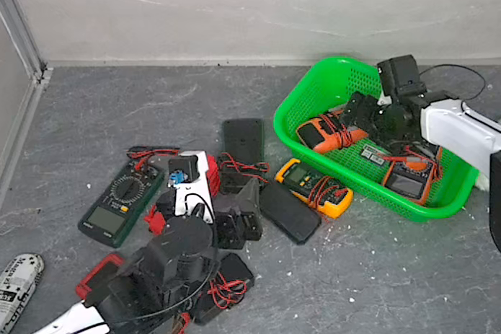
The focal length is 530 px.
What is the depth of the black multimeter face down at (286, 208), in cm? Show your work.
Physical span ≈ 12.8 cm
Endpoints: (261, 183), (311, 233)
Apparent span = sqrt((311 - 261)^2 + (233 - 183)^2) = 71 px
Depth = focal length * physical span / apparent span = 530 * 12.8 / 71 = 95.5 cm
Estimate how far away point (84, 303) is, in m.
0.561
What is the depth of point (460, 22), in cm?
117.6
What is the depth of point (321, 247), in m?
0.940
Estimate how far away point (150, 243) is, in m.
0.562
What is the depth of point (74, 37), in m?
1.219
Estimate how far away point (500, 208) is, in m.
0.595
